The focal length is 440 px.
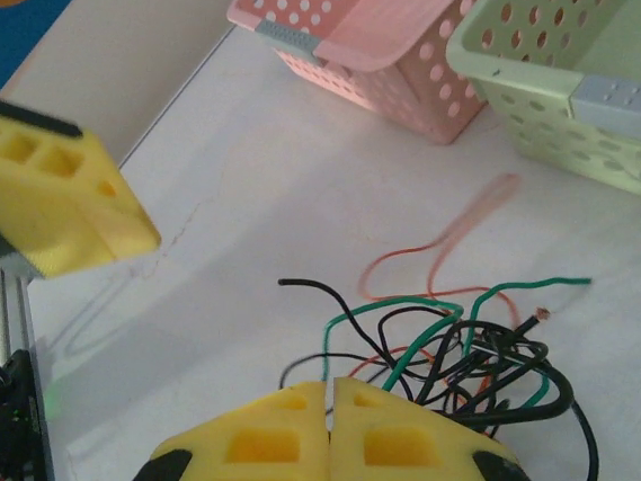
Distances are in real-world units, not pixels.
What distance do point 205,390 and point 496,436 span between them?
18.8 centimetres

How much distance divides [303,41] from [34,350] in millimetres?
422

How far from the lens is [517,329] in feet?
0.650

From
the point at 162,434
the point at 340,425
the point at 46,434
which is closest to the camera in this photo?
the point at 340,425

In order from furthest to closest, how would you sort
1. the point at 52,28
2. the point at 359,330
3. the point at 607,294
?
the point at 52,28 → the point at 359,330 → the point at 607,294

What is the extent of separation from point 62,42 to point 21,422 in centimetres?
42.7

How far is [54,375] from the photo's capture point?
0.415 meters

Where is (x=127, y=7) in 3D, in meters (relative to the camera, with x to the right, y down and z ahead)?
(-0.241, -0.292, 0.552)

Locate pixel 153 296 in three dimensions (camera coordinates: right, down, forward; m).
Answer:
(-0.143, 0.048, 0.380)

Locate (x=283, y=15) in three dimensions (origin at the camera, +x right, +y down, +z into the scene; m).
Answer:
(-0.031, -0.188, 0.368)

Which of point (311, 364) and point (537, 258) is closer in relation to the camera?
point (537, 258)

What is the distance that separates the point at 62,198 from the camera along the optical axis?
119 millimetres

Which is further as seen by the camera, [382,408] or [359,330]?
[359,330]

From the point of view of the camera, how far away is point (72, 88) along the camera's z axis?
559 mm

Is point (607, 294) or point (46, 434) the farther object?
point (46, 434)

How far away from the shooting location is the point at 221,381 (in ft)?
0.961

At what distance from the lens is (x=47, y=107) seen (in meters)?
0.554

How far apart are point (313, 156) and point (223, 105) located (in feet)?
0.565

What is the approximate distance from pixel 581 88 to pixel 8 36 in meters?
0.594

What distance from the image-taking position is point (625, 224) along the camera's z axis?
0.196 m

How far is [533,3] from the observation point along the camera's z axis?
0.206 meters

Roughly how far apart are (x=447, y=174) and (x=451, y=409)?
0.438ft

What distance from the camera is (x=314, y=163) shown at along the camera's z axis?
0.337 metres
